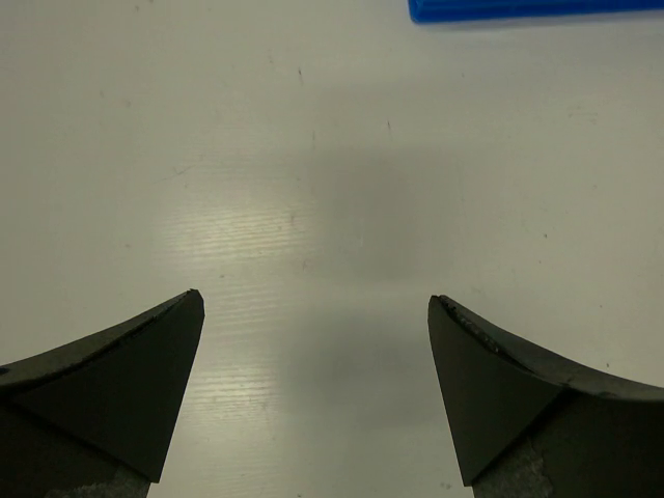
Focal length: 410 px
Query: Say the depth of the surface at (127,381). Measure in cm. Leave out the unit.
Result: 9.5
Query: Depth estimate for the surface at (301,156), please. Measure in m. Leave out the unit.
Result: 0.337
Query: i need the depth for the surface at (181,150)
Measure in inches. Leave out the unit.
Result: 13.0
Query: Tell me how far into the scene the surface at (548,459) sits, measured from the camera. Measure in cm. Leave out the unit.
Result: 6.9
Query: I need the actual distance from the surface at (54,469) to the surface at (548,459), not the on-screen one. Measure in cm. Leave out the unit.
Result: 8.7
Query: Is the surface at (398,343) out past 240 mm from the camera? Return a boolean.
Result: True
